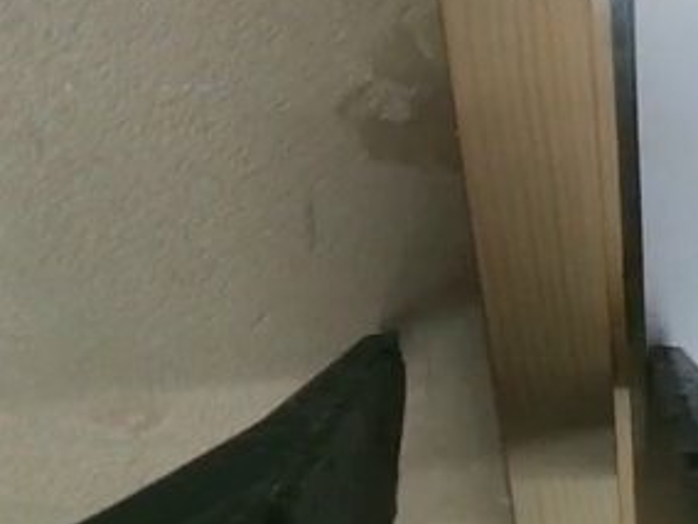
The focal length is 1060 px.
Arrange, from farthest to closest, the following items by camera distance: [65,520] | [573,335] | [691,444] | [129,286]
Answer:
[65,520]
[129,286]
[573,335]
[691,444]

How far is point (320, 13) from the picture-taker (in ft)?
0.406

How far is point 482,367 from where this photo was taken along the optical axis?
156mm

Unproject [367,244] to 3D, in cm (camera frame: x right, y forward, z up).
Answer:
(0.3, 14.3, 0.2)

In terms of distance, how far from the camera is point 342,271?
0.146m

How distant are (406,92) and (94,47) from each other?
3.6cm

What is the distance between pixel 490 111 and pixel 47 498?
98 mm

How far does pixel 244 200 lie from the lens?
0.139 metres

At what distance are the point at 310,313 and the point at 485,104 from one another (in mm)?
52

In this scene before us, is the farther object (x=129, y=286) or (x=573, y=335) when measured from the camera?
(x=129, y=286)

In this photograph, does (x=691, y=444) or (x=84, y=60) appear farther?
(x=84, y=60)

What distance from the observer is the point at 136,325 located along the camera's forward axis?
15.1 cm

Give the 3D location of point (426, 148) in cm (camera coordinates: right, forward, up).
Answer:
(1.0, 13.4, 1.4)

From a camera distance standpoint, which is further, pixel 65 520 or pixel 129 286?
pixel 65 520

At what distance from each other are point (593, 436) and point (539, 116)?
0.158 feet

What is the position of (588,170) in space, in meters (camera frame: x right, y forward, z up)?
(0.026, 0.111, 0.010)

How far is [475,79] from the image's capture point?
10.6 centimetres

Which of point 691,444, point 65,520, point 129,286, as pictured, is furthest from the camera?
point 65,520

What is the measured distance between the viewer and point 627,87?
125 millimetres

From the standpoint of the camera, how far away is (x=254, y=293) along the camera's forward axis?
0.148m

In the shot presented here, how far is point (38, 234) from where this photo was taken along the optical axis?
0.142 meters
